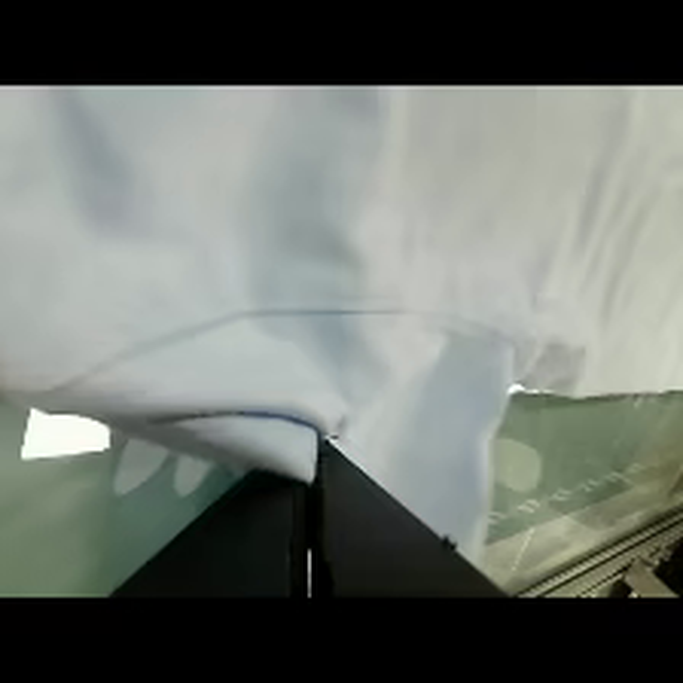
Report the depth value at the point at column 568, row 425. 38.0 cm
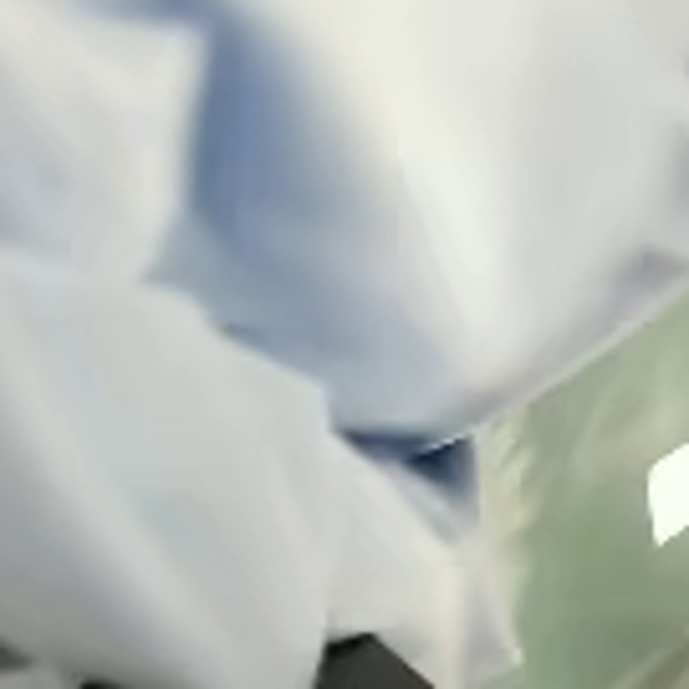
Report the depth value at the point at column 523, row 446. 53.4 cm
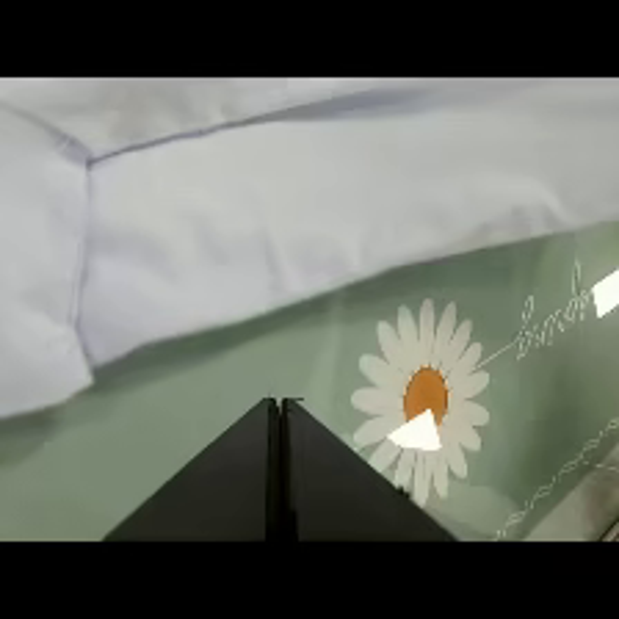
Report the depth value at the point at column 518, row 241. 46.6 cm
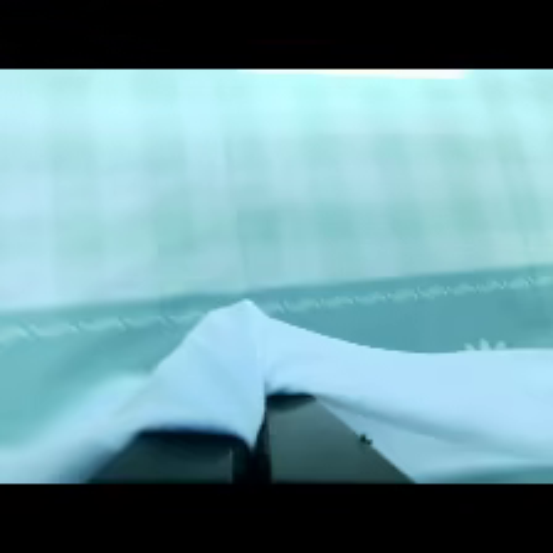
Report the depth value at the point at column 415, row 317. 56.2 cm
